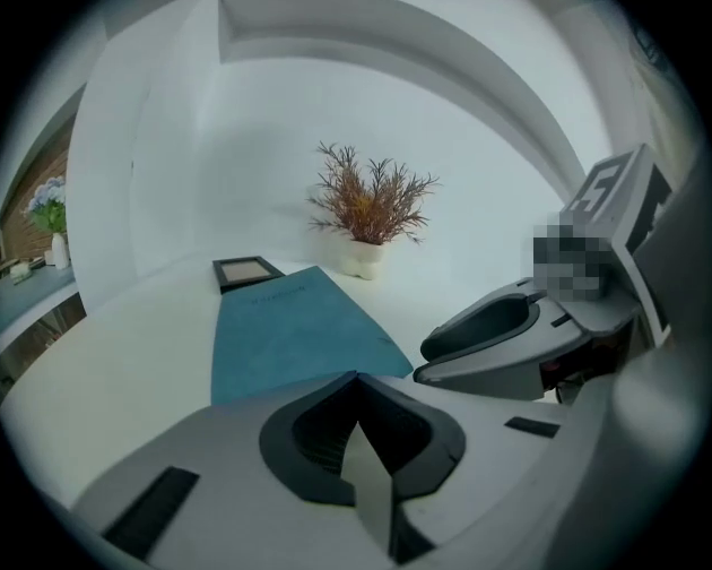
1. Range to pixel x=459, y=195?
Around 44.8 centimetres
2. Could you work out the distance between pixel x=443, y=364 and pixel x=511, y=339?
Around 4.2 centimetres
3. depth of pixel x=511, y=339
Around 7.0 centimetres
